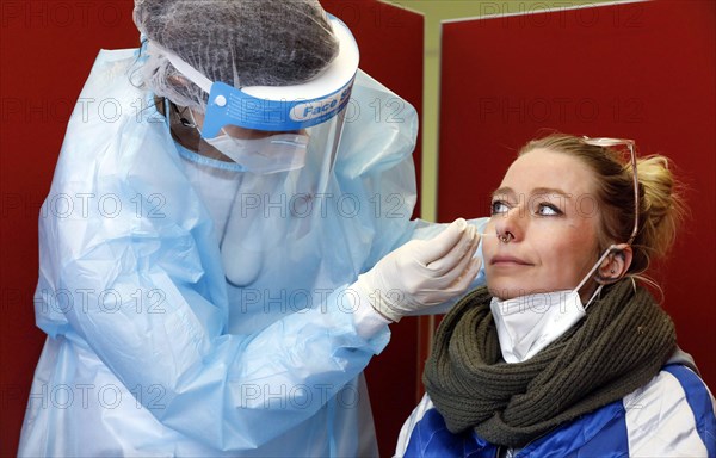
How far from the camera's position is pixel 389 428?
2471 mm

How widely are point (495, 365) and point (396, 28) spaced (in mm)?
1285

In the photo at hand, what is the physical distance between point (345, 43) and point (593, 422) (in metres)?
0.76

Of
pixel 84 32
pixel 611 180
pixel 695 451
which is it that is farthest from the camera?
pixel 84 32

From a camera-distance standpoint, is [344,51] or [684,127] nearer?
[344,51]

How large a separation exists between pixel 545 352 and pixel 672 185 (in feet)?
1.55

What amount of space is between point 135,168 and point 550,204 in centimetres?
73

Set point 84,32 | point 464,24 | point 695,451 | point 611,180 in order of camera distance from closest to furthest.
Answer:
point 695,451
point 611,180
point 84,32
point 464,24

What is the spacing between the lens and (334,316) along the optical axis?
141 centimetres

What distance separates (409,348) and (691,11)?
48.7 inches

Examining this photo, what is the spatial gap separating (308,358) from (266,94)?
0.45m

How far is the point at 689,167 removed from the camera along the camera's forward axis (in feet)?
6.68

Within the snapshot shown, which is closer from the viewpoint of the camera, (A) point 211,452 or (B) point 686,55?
(A) point 211,452

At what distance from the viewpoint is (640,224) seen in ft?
4.89

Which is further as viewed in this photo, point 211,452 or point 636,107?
point 636,107

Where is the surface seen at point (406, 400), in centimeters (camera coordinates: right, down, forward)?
(15, 53, 253)

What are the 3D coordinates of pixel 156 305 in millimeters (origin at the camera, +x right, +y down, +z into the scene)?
(-337, 129, 1373)

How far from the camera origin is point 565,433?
1310 mm

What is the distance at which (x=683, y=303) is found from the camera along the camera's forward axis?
207cm

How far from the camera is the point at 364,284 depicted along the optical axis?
145cm

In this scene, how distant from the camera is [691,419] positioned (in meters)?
1.23

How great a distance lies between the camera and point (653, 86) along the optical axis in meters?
2.08

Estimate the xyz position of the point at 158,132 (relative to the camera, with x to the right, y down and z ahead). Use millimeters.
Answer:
(-361, -174, 1482)
